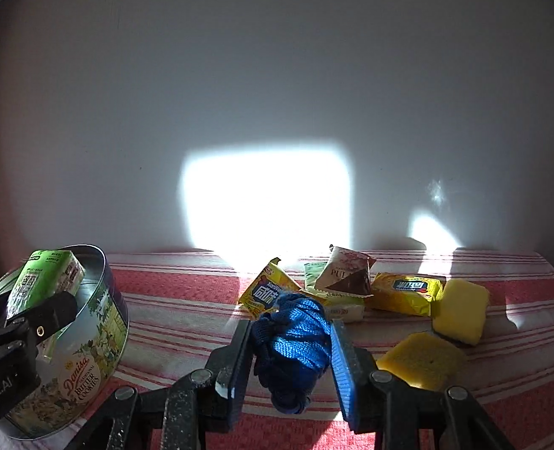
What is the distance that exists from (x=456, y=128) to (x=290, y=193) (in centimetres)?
24.0

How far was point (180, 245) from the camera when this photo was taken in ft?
1.269

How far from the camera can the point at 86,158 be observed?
1.127 ft

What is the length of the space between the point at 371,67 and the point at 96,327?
1.237 feet

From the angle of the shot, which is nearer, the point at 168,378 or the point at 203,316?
the point at 168,378

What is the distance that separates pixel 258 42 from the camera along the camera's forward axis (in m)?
0.258

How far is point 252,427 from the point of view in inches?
5.21

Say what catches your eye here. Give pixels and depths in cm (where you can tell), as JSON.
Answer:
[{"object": "snack packets", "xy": [371, 286]}, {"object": "tablecloth", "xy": [185, 307], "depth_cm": 25.7}]

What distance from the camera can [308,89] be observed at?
27.7 centimetres

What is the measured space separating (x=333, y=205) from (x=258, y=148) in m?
0.120

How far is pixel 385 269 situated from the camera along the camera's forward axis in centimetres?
29.8

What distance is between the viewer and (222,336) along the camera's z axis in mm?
216

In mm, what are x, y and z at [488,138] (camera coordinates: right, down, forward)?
(282, -131, 255)

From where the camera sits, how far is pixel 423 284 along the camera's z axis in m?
0.216

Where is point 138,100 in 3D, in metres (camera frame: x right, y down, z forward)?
(-0.193, -0.181, 0.300)

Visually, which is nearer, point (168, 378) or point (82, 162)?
point (168, 378)

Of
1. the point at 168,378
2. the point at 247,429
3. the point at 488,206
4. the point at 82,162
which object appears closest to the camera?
the point at 247,429

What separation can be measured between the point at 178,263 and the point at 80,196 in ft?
0.806
